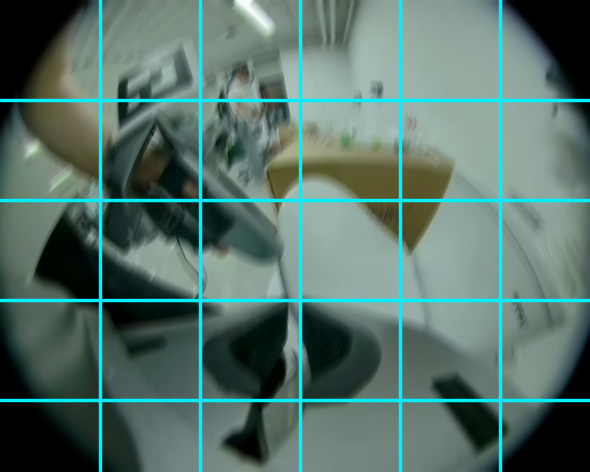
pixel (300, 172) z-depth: 19 in.
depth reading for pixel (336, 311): 3 in.
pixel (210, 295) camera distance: 32 in.
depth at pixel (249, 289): 32 in.
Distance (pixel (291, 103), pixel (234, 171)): 85 in.
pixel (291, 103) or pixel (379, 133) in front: Pixel (379, 133).
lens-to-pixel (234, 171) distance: 101 in.
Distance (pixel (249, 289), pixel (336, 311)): 34 in.
